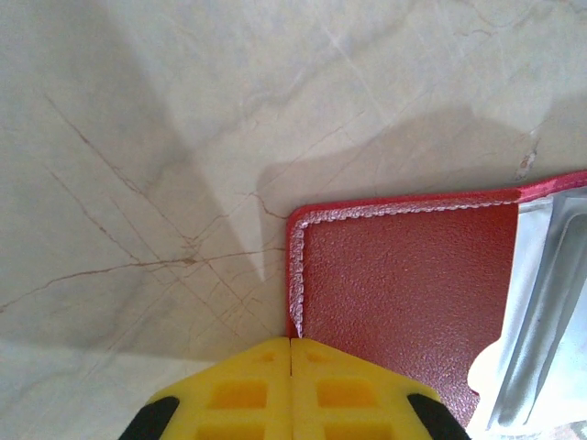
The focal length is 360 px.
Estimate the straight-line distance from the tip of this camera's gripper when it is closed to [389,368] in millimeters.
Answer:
30

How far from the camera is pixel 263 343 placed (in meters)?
0.085

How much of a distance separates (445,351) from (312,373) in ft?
0.178

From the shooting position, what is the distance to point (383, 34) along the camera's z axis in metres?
0.069

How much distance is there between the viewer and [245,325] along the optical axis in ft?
0.283

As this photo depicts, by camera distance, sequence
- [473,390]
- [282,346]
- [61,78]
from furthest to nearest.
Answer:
[473,390] → [282,346] → [61,78]

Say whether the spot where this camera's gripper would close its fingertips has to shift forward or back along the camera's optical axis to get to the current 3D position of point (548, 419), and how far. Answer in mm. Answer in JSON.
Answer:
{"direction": "forward", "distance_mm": 47}

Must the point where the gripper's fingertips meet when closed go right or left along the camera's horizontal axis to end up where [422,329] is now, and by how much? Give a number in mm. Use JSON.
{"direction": "right", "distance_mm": 37}

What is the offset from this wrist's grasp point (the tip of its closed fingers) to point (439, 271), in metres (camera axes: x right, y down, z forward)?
(0.039, -0.022, 0.001)

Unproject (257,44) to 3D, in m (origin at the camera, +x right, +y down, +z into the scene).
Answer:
(-0.005, -0.031, 0.063)

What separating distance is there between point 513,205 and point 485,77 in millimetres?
34

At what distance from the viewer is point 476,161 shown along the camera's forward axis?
0.089m

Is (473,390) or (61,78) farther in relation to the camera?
(473,390)

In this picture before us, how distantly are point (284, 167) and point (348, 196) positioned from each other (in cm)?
1.7

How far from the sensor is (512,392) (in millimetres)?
123

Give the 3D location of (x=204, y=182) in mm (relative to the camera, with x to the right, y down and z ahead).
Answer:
(-16, -7, 69)

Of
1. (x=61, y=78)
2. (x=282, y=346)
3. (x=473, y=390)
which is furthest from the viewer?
(x=473, y=390)

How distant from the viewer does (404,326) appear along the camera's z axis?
9.7 centimetres

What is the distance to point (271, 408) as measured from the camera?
6.0cm

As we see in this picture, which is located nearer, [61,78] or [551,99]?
[61,78]

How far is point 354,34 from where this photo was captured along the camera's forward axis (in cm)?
6.7

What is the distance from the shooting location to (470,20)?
0.073 metres

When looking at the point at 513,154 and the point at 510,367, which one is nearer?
the point at 513,154

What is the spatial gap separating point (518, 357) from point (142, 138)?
129mm

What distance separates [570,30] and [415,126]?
1.70 inches

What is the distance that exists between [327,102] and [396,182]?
2.6 centimetres

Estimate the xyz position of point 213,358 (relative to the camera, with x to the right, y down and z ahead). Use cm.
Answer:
(-1.8, 3.3, 8.7)
